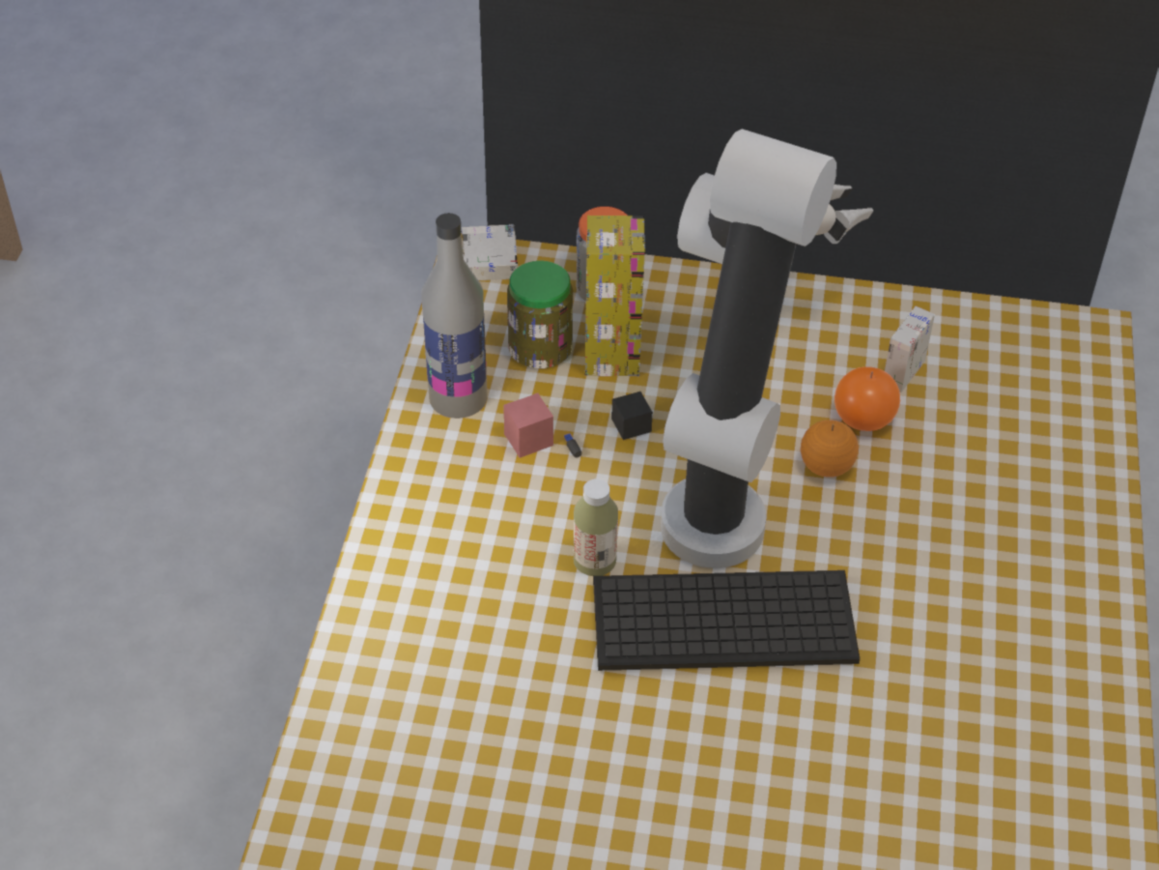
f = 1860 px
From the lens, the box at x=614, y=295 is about 235 cm away.
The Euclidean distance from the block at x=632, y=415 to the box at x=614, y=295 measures 15 cm.
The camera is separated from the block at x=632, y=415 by 235 cm.
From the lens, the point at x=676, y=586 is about 220 cm away.
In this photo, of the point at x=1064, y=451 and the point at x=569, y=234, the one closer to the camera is the point at x=1064, y=451.
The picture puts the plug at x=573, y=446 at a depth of 235 cm.
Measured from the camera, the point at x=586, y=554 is 220 cm away.
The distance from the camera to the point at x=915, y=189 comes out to 286 cm.
